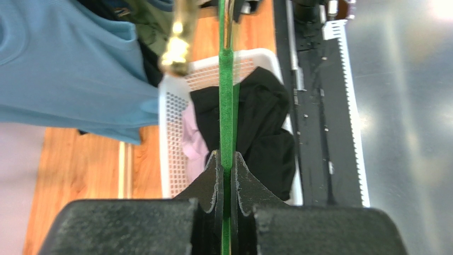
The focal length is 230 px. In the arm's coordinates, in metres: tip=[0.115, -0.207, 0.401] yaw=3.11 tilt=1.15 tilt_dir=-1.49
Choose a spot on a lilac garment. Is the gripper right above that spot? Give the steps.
Lilac garment: pixel (195, 151)
Spot straight below the gripper: (273, 181)
Offset right in the image ≈ -0.156 m
Offset up in the image ≈ 0.061 m
Image right, in the arm's axes = (cos(yaw), sin(yaw)) = (cos(3.11), sin(3.11)) = (-1.000, 0.032)
Image up, in the arm's axes = (-sin(yaw), cos(yaw)) = (-0.032, -1.000)
Move = offset right × image right + offset up × image up = -0.156 × (-1.000, 0.032) + 0.061 × (-0.032, -1.000) = (0.154, -0.066) m
Target = tip + move = (0.115, -0.207) + (0.154, -0.066) = (0.269, -0.273) m
Distance to move = √(0.154² + (-0.066)²) = 0.168 m
Lined up (within 0.02 m)? 0.168 ≥ 0.02, so no
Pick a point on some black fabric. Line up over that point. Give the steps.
Black fabric: pixel (264, 144)
Spot straight below the gripper: (273, 181)
Offset right in the image ≈ -0.002 m
Offset up in the image ≈ 0.057 m
Image right, in the arm's axes = (cos(yaw), sin(yaw)) = (cos(3.11), sin(3.11)) = (-1.000, 0.032)
Image up, in the arm's axes = (-sin(yaw), cos(yaw)) = (-0.032, -1.000)
Move = offset right × image right + offset up × image up = -0.002 × (-1.000, 0.032) + 0.057 × (-0.032, -1.000) = (0.000, -0.057) m
Target = tip + move = (0.115, -0.207) + (0.000, -0.057) = (0.115, -0.264) m
Distance to move = √(0.000² + (-0.057)²) = 0.057 m
Lined up already (within 0.02 m)? 0.057 ≥ 0.02, so no
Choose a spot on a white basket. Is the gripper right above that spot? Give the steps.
White basket: pixel (175, 87)
Spot straight below the gripper: (273, 181)
Offset right in the image ≈ -0.215 m
Offset up in the image ≈ 0.215 m
Image right, in the arm's axes = (cos(yaw), sin(yaw)) = (cos(3.11), sin(3.11)) = (-1.000, 0.032)
Image up, in the arm's axes = (-sin(yaw), cos(yaw)) = (-0.032, -1.000)
Move = offset right × image right + offset up × image up = -0.215 × (-1.000, 0.032) + 0.215 × (-0.032, -1.000) = (0.208, -0.222) m
Target = tip + move = (0.115, -0.207) + (0.208, -0.222) = (0.323, -0.429) m
Distance to move = √(0.208² + (-0.222)²) = 0.304 m
Lined up (within 0.02 m)? 0.304 ≥ 0.02, so no
